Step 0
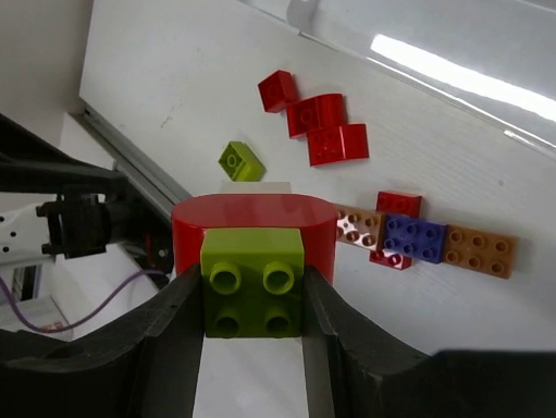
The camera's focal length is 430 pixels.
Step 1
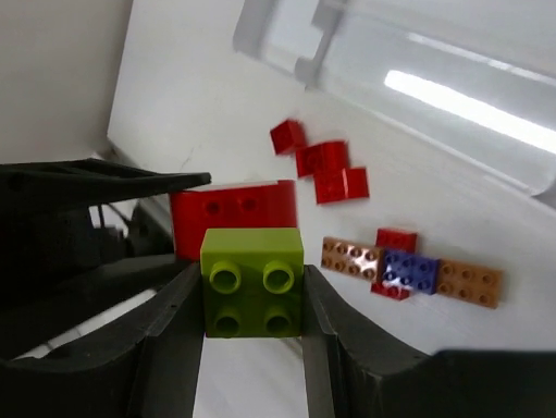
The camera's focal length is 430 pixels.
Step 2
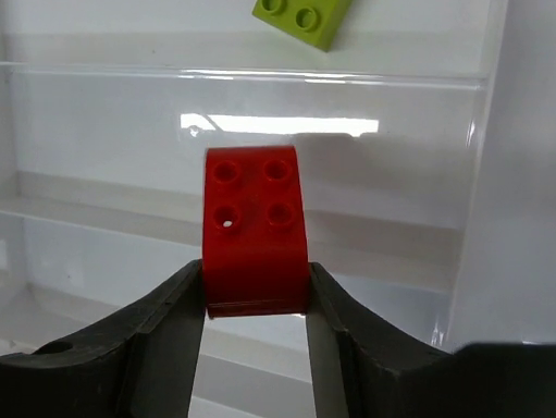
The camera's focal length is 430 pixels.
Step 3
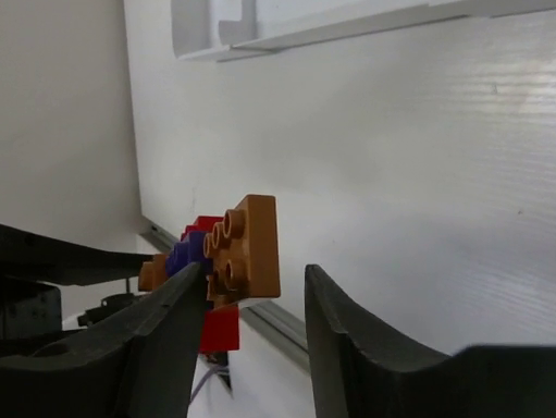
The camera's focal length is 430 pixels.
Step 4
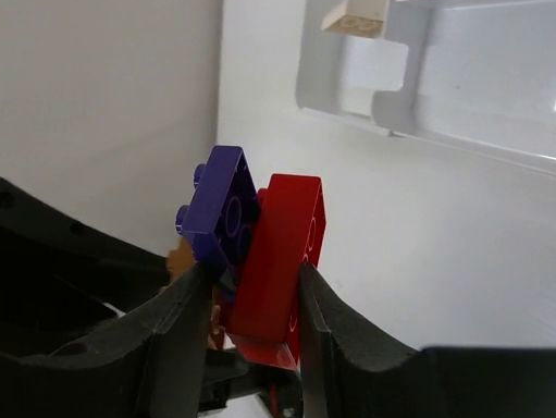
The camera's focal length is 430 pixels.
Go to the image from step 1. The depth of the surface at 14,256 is 187 millimetres.
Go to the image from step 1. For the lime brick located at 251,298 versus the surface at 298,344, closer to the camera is the lime brick located at 251,298.
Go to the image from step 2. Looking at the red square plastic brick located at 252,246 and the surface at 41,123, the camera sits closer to the red square plastic brick located at 252,246.
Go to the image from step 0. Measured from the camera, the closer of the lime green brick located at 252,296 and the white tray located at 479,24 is the lime green brick.
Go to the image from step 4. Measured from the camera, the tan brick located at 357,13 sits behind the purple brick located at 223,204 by 180 millimetres.
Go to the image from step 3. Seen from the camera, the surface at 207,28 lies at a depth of 458 millimetres.
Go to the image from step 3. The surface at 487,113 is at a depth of 214 millimetres.
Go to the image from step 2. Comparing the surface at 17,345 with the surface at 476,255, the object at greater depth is the surface at 17,345.
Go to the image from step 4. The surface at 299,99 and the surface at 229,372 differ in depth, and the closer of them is the surface at 229,372.
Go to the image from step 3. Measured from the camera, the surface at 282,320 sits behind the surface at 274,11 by 69 millimetres.
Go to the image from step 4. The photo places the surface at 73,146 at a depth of 647 millimetres.
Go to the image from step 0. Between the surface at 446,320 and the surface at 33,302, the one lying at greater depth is the surface at 33,302.
